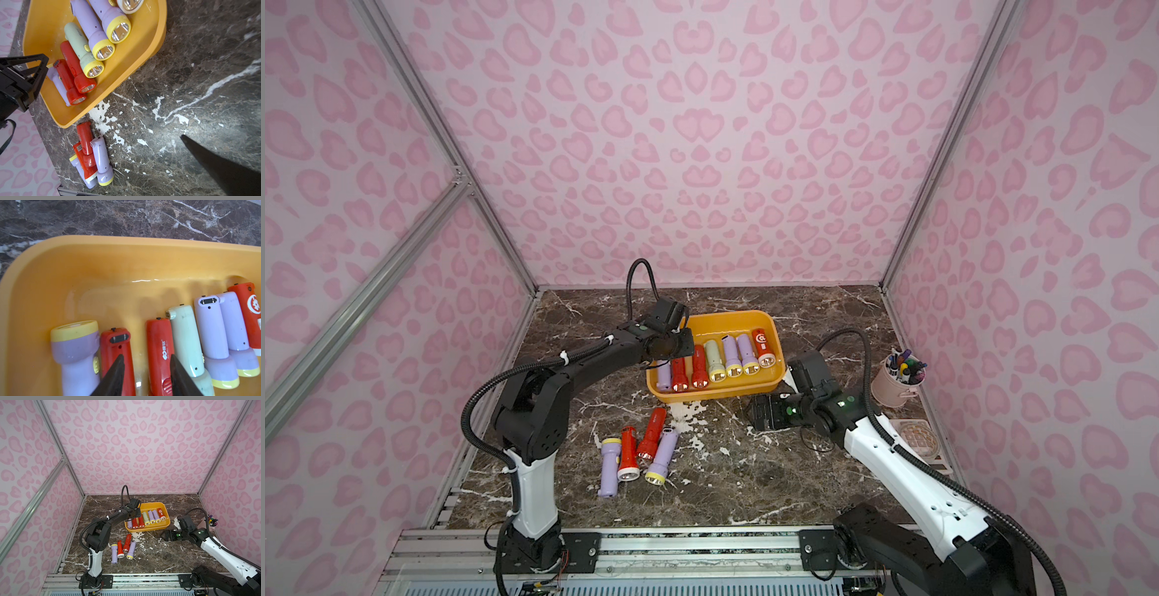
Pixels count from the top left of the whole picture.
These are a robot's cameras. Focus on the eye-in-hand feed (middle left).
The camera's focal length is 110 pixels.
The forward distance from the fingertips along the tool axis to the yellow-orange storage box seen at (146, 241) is 5.6 cm.
